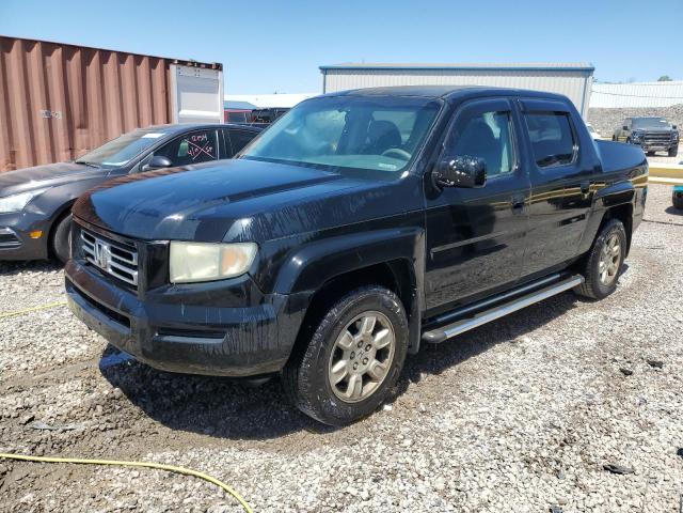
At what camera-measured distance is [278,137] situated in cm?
426

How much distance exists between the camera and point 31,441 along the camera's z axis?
3002 mm

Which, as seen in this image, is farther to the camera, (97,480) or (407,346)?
(407,346)

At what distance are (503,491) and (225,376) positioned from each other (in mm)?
1447

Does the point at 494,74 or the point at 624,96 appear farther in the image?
the point at 624,96

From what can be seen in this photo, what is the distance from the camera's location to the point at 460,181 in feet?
10.9

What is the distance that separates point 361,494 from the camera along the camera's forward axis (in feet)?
8.77

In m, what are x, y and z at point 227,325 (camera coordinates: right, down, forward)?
(-0.53, 0.32, 2.65)

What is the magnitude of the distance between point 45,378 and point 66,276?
2.45 feet

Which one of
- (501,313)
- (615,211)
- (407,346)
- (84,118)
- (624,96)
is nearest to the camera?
(407,346)

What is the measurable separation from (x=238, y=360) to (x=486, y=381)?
1900 mm

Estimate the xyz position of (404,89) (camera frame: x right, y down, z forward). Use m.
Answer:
(0.46, -1.20, 4.11)

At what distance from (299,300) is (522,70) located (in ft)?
92.7

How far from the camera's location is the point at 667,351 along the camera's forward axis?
4418 millimetres

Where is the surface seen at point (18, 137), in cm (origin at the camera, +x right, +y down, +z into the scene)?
(-503, -185, 887)

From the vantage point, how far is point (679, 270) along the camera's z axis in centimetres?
673

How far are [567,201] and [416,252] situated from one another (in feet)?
6.33

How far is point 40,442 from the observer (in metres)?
3.00

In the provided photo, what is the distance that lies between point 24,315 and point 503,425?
12.7 feet

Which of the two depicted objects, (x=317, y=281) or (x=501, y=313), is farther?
(x=501, y=313)

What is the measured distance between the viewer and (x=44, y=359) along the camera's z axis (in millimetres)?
3930

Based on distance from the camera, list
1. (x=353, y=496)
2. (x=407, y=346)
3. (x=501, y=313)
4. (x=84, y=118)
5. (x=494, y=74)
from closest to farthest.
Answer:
(x=353, y=496)
(x=407, y=346)
(x=501, y=313)
(x=84, y=118)
(x=494, y=74)

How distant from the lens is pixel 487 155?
154 inches
